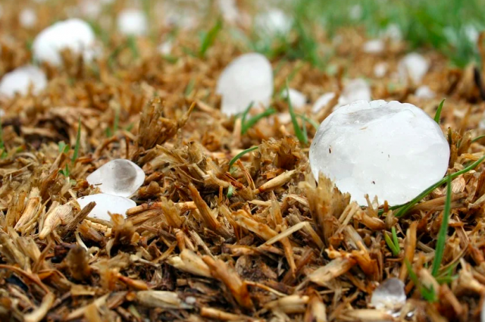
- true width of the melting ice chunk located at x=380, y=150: 4 cm
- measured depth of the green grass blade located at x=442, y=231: 22 cm
